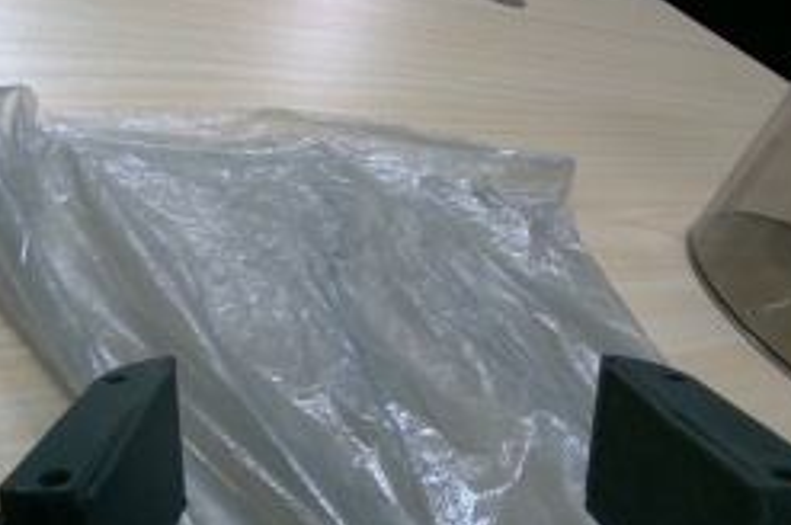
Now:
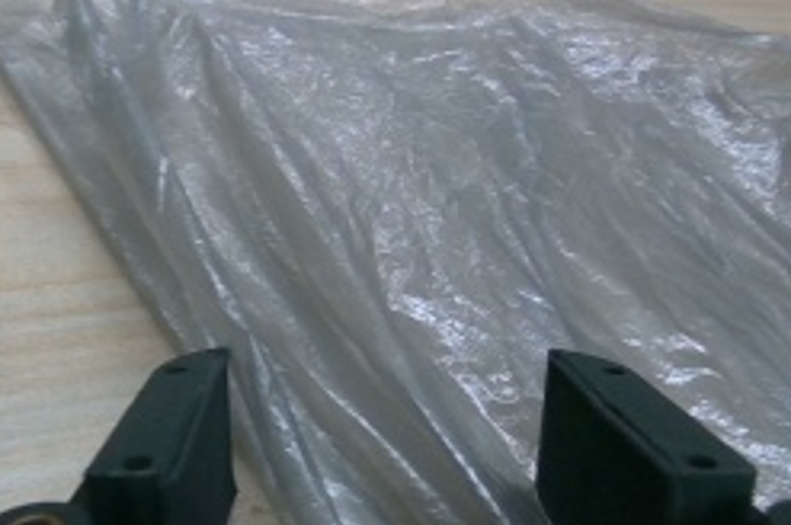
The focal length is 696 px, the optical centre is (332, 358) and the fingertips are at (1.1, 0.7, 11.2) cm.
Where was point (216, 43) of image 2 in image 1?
[83, 163]
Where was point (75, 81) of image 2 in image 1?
out of view
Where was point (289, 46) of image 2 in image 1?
[144, 166]
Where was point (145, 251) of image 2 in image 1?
[19, 305]
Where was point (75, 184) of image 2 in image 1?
out of view
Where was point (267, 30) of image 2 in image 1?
[126, 155]
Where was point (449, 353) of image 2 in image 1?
[277, 376]
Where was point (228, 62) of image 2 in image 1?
[93, 175]
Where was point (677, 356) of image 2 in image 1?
[449, 372]
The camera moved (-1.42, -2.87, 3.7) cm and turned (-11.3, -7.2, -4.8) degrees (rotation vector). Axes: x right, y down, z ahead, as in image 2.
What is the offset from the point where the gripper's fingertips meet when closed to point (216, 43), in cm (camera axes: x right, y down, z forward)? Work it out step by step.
Same point in image 1: (83, 163)
Lens distortion: small
With the camera's turn undone = (83, 163) rotated by (11.3, 7.2, 4.8) degrees = (186, -4)
Shift in y = -4 − 43 = -47 px
Pixels from centre = -4 − 358 = -362 px
Depth = (focal length × move down − pixels from centre × move ahead) ÷ shift = (696 × (-2.87) − (-362) × 3.7) ÷ (-47) = (-1997.52 − (-1339.4)) ÷ (-47) = -658.12 ÷ (-47) = 14.0 cm
Right of the camera = (x − centre x) × depth ÷ focal length = (216 − 332) × 14.0 ÷ 696 = -2.3 cm
Down from the camera = (y − centre y) × depth ÷ focal length = (43 − 358) × 14.0 ÷ 696 = -6.3 cm
From the fingertips = (right, down, depth) − fingertips = (-2.3, -6.3, 14.0) − (1.1, 0.7, 11.2) = (-3.4, -7.0, 2.8) cm
Would closing now pinch that exact spot? no
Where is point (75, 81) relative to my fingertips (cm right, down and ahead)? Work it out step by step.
Same point in image 1: out of view, so can't triangulate
Estimated depth ≈ 13.1 cm
Right of the camera = (x − centre x) × depth ÷ focal length = (75 − 332) × 13.1 ÷ 696 = -4.8 cm
Down from the camera = (y − centre y) × depth ÷ focal length = (81 − 358) × 13.1 ÷ 696 = -5.2 cm
From the fingertips = (right, down, depth) − fingertips = (-4.8, -5.2, 13.1) − (1.1, 0.7, 11.2) = (-5.9, -5.9, 1.9) cm
Would closing now pinch that exact spot? no
